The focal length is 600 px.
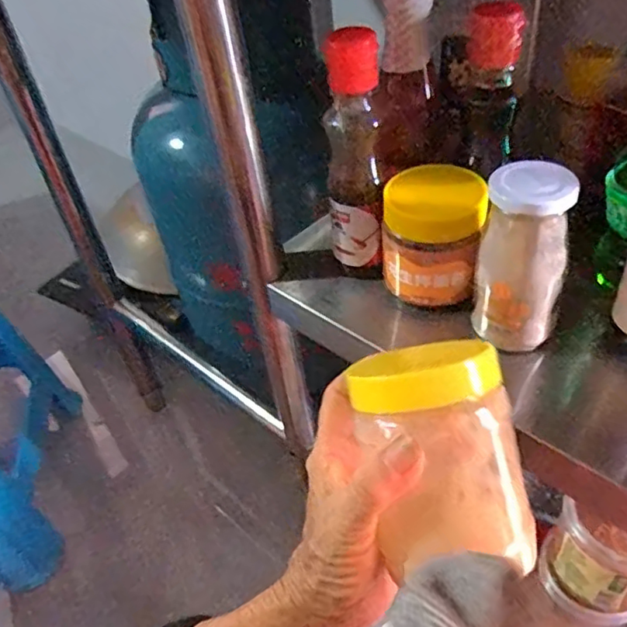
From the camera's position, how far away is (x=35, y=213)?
1.551 meters

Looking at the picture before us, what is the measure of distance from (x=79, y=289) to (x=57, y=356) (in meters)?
0.139

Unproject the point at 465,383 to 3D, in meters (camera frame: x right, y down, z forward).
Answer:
(0.066, 0.030, 0.258)

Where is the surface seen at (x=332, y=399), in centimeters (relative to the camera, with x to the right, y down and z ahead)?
(1.1, 4.8, 33.3)

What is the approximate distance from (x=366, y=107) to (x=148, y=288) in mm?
787

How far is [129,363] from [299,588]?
0.885 metres

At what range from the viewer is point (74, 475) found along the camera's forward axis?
985 mm

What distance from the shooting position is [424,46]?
0.404m

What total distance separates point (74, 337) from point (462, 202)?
38.08 inches

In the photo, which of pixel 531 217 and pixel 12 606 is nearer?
pixel 531 217

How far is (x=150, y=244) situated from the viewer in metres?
1.098

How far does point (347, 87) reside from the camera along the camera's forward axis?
38.5cm

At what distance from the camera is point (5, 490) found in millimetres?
845

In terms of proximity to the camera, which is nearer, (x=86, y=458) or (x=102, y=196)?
(x=86, y=458)

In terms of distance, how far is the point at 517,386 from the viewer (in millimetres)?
431

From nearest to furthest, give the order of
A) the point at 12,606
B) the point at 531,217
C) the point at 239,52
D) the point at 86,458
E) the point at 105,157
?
1. the point at 531,217
2. the point at 239,52
3. the point at 12,606
4. the point at 86,458
5. the point at 105,157

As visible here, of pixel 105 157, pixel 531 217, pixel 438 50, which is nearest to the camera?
pixel 531 217

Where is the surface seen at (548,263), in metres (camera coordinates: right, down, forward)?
(0.140, -0.030, 0.355)

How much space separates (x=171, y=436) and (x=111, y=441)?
10.5 cm

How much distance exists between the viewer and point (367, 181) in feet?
1.392

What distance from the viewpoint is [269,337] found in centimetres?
56.3

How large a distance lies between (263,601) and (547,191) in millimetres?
265
